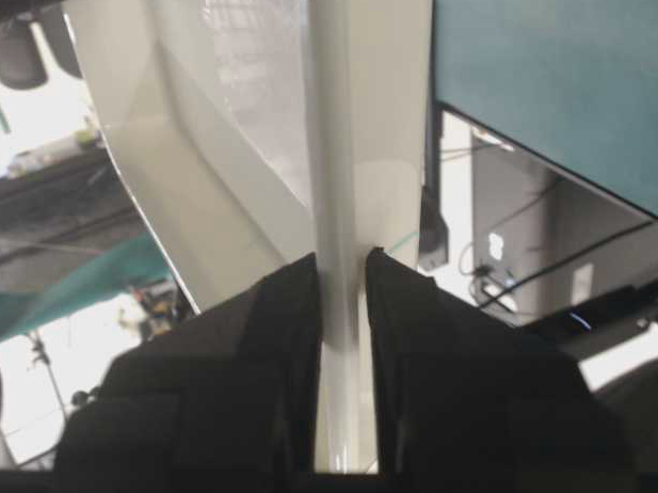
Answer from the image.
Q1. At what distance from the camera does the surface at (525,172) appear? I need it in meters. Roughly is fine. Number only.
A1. 1.24

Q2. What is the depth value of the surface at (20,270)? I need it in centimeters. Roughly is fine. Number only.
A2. 371

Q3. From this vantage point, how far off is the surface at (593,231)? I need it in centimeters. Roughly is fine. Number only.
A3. 116

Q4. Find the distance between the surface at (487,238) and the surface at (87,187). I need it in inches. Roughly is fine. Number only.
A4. 120

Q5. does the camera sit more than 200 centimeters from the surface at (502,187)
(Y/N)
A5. N

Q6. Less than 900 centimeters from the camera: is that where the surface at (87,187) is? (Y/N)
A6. Y

